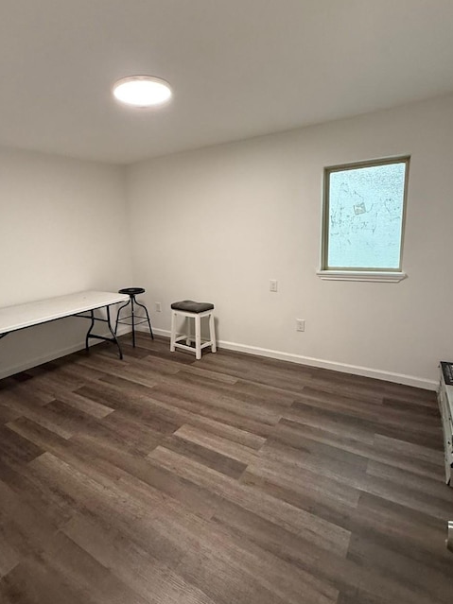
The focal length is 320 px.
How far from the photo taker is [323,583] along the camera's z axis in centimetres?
140

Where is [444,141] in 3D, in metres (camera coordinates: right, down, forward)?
(1.61, -1.21, 2.53)

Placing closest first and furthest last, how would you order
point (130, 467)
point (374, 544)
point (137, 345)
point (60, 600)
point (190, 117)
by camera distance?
point (60, 600), point (374, 544), point (130, 467), point (190, 117), point (137, 345)

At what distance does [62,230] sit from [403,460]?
148 inches

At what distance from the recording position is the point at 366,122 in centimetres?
275

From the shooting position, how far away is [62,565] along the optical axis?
55.3 inches

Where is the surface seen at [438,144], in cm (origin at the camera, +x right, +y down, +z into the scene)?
(158, -120, 255)

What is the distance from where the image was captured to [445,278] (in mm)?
2705

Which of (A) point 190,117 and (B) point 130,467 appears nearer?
(B) point 130,467

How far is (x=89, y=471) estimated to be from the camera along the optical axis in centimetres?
195

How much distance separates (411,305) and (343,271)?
2.00 ft

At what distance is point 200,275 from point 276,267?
1.00m

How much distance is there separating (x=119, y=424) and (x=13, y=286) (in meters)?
1.93

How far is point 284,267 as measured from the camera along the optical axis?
3357 millimetres

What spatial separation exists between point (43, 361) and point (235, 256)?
2.45 metres

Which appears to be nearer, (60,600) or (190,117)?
(60,600)

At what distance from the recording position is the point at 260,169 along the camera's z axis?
3283 mm

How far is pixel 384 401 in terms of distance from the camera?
2.77 metres

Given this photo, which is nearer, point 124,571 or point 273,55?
point 124,571

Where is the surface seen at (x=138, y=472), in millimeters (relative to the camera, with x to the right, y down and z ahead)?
(-538, 1018, 1957)

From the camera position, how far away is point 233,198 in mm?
3483

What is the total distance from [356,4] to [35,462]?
2953 mm

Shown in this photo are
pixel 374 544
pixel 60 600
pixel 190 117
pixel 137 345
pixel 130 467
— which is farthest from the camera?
pixel 137 345
